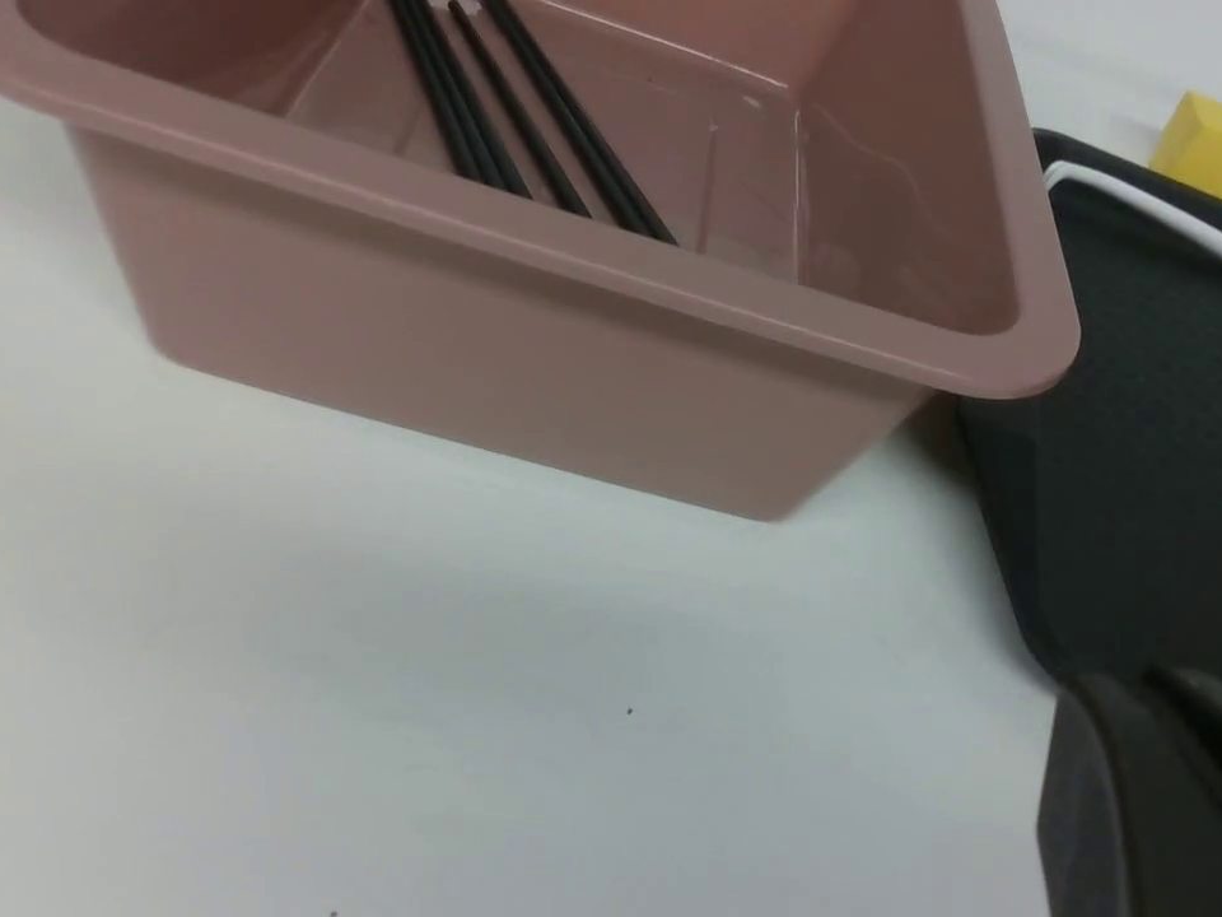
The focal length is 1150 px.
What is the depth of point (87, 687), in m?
0.207
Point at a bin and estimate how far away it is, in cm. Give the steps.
Pixel: (695, 371)
Endpoints: (120, 259), (1060, 259)
Apparent size = 1060 - 120 = 940 px
Actual size ≈ 19.8 cm
Distance from the camera = focal length · actual size / apparent size = 1150 · 19.8 / 940 = 24.2 cm
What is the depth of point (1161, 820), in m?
0.090
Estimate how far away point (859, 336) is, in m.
0.212
